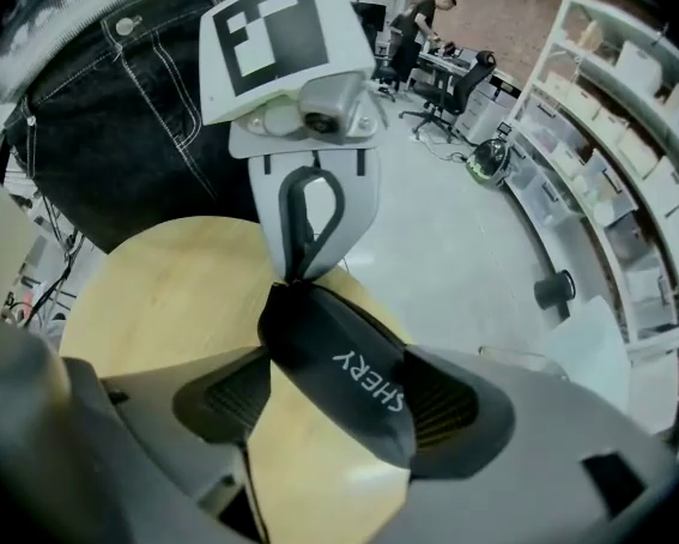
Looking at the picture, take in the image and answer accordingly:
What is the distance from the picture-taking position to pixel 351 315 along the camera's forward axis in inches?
4.51

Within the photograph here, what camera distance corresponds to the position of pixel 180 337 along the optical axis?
0.14 metres

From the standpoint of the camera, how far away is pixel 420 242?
3.479ft

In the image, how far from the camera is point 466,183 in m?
1.29

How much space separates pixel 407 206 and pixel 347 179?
1.22 meters

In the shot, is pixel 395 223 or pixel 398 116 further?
pixel 398 116

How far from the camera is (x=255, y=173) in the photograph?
108 millimetres

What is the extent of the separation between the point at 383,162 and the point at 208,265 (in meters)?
1.55

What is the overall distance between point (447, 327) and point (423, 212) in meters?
0.76

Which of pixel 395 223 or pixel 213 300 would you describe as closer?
pixel 213 300

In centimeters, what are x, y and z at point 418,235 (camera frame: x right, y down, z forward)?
(50.2, -22.6, 107.9)

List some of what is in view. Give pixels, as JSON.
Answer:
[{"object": "case", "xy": [347, 368]}]

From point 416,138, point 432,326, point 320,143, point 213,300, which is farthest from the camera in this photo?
point 416,138

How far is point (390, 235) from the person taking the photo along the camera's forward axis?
1.07 m

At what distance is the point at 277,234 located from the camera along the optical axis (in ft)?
0.41

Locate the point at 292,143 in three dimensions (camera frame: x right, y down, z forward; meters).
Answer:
(-0.029, -0.079, 0.093)

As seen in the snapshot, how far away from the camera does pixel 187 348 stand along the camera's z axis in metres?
0.14

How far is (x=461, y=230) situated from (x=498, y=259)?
34.3 centimetres
